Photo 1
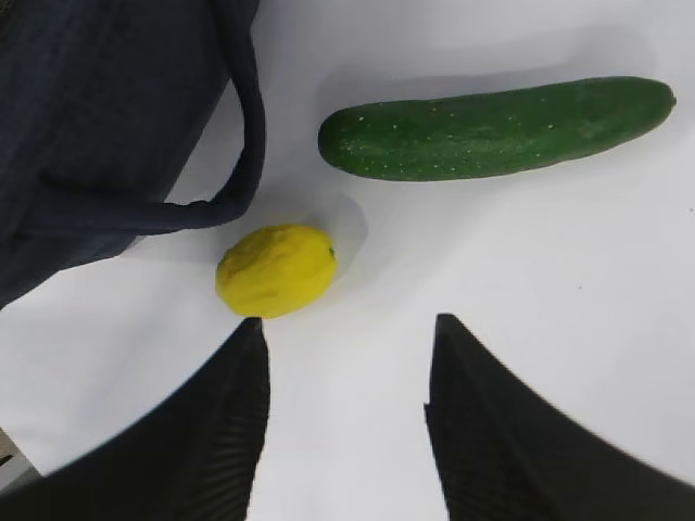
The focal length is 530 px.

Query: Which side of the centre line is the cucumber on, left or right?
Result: right
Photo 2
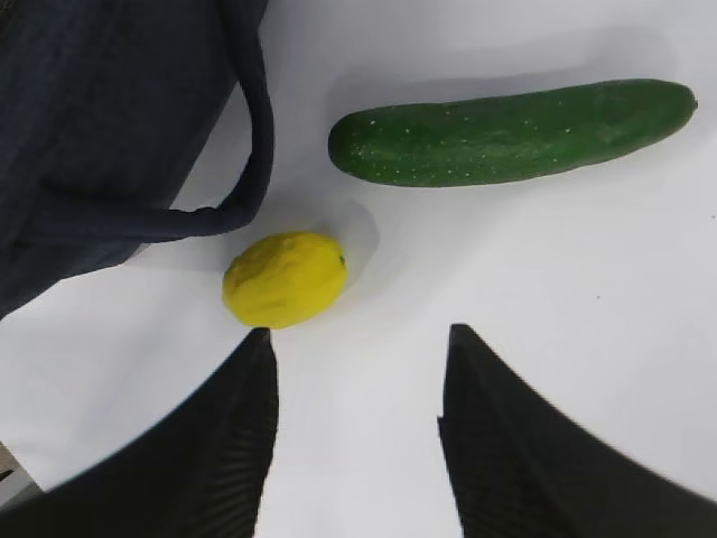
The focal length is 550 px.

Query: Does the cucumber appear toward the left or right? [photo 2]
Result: right
